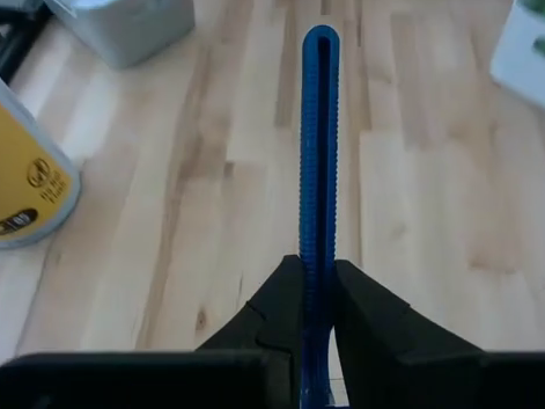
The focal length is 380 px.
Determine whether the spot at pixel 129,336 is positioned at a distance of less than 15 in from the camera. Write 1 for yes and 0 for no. 1
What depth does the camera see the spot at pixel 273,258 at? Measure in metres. Approximately 0.318 m.
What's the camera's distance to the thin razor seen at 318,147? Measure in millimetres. Approximately 101 mm.
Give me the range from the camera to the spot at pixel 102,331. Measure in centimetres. Approximately 29.7 cm.
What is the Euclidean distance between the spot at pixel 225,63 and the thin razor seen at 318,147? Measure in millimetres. Approximately 377 mm.
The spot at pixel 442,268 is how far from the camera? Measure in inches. Approximately 12.0 in.
